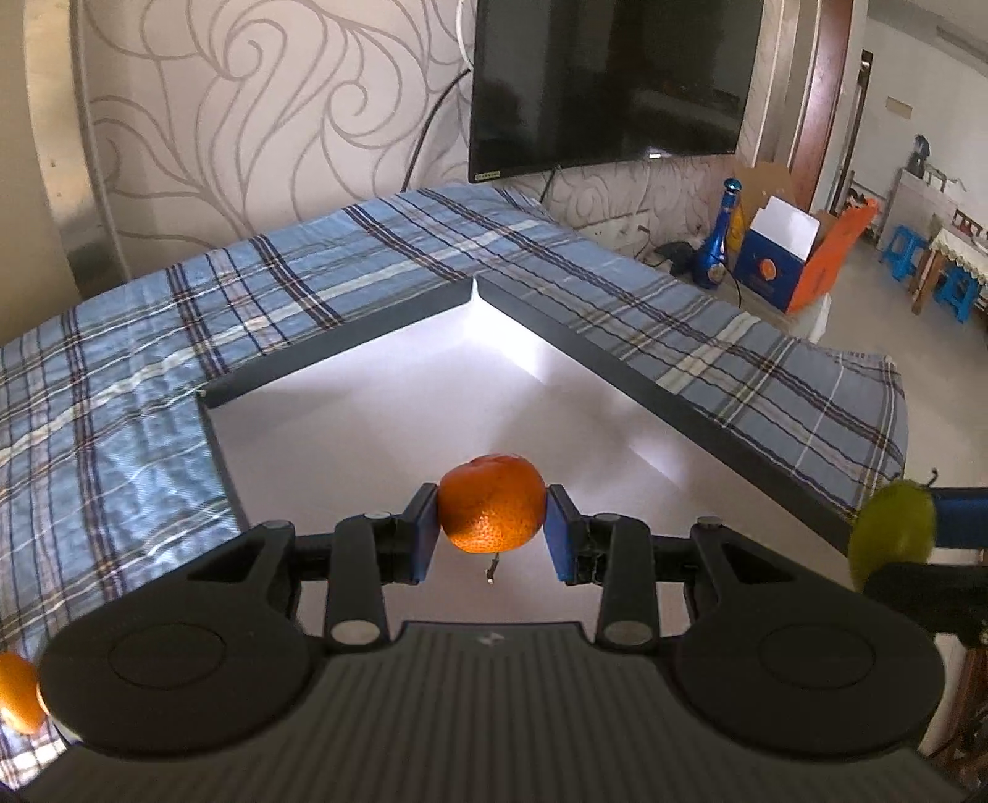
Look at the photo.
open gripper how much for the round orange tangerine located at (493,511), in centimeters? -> approx. 3.6 cm
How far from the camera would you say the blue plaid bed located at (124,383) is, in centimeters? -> approx. 24.2 cm
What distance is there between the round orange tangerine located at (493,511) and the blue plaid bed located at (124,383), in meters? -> approx. 0.278 m
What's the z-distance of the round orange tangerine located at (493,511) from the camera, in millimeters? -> approx. 134 mm
